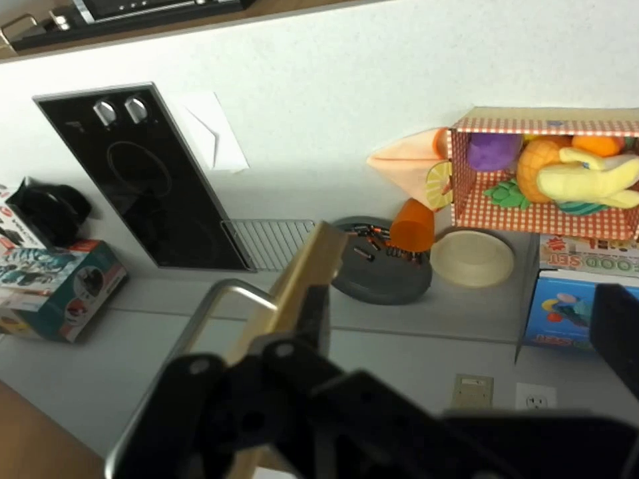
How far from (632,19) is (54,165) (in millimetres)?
1167

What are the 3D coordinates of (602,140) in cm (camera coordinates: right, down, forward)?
(35.9, -12.6, 59.3)

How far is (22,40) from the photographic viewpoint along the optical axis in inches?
44.44

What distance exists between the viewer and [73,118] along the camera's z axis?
1041 mm

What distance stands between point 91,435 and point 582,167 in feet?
3.618

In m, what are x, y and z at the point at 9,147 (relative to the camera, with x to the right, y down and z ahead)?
(-0.708, -0.212, 1.191)

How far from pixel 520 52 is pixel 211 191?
66.7 cm

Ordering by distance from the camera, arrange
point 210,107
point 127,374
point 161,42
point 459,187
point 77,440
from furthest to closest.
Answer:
1. point 127,374
2. point 210,107
3. point 161,42
4. point 459,187
5. point 77,440

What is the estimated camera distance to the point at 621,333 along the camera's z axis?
0.437ft

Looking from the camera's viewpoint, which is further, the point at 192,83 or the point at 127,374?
the point at 127,374

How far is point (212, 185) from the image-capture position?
1047 millimetres

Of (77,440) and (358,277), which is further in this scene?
(358,277)

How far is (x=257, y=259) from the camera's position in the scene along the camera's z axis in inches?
46.46

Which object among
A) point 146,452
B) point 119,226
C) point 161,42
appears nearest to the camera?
point 146,452

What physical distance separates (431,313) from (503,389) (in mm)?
230

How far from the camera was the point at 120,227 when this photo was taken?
4.203 feet

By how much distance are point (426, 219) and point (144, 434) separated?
78.4 cm

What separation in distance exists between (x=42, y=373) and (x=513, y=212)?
1.201 metres

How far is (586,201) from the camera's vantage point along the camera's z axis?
597mm

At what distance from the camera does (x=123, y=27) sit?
1.064 meters

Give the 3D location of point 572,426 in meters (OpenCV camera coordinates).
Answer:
(0.048, 0.035, 0.088)

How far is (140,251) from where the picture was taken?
1.335 meters

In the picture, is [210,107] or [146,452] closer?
[146,452]
